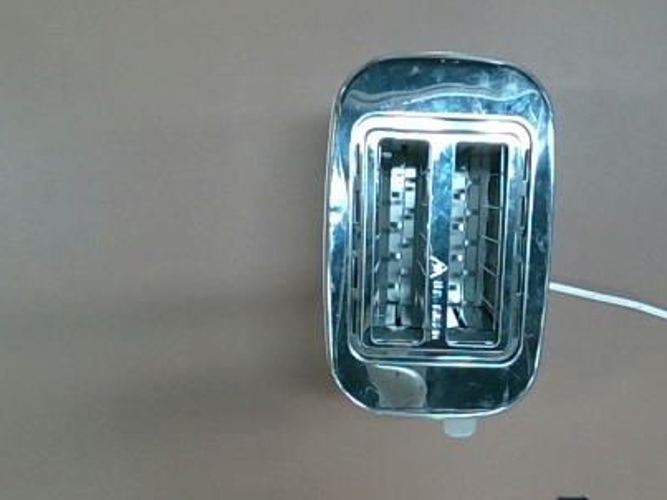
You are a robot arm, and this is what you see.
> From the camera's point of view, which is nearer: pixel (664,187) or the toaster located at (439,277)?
The toaster located at (439,277)
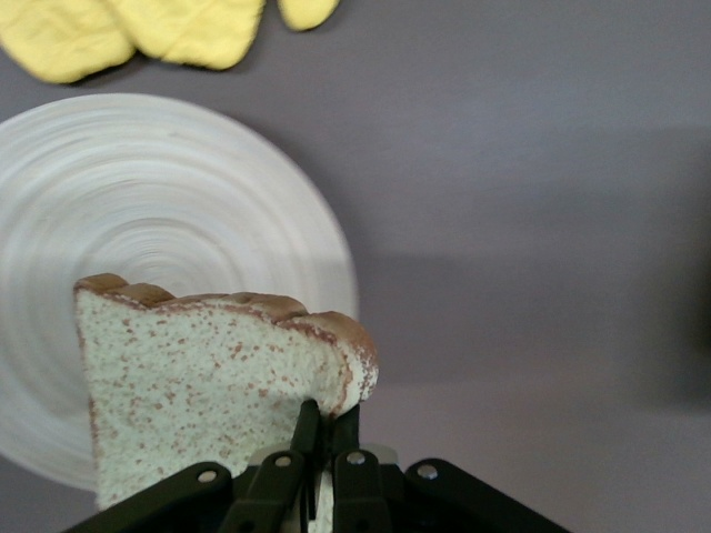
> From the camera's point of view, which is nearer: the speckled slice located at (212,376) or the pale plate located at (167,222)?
The speckled slice
